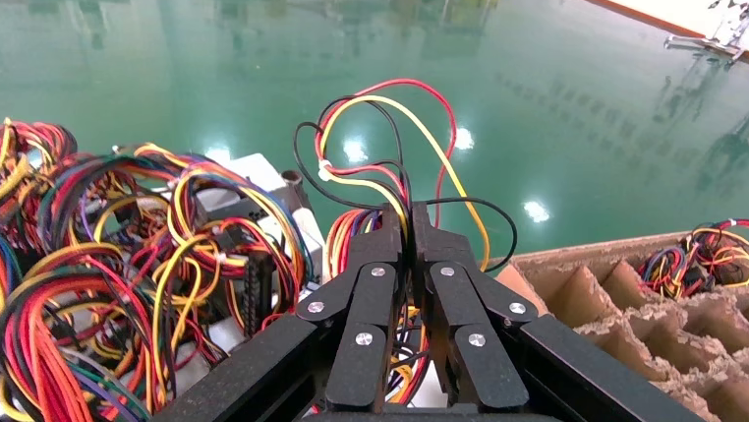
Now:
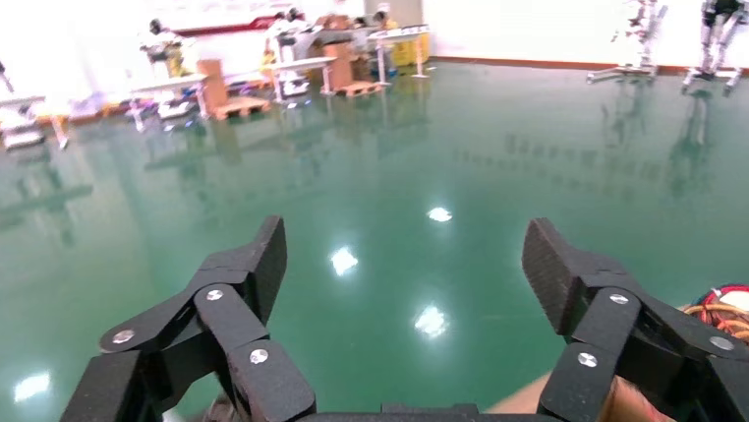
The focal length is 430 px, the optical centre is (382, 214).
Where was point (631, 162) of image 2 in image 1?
[669, 142]
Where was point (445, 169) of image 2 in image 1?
[489, 87]
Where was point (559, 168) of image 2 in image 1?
[598, 123]
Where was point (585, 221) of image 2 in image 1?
[602, 179]
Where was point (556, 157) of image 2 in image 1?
[600, 112]
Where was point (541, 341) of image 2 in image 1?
hidden
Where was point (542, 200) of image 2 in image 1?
[570, 146]
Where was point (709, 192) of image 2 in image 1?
[728, 193]
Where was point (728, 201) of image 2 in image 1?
[742, 206]
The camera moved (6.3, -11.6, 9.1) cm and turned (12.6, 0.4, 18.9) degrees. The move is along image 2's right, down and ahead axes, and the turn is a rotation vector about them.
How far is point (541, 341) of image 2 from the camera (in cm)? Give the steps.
In image 1: hidden, so can't triangulate
Depth ≈ 181.7 cm
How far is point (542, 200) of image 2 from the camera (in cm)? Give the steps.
In image 1: (570, 146)
Lens distortion: small
With the camera's turn undone = (570, 146) rotated by (-12.6, -0.4, -18.9) degrees = (546, 184)
Disparity in y = 184 - 200 = -16 px
Pixels from centre = 184 - 214 = -30 px
Depth = (focal length * move down - pixels from centre * move ahead) / disparity = (430 * (-11.6) - (-30) * 9.1) / (-16) = (-4988 - (-273)) / (-16) = -4715 / (-16) = 294.7 cm
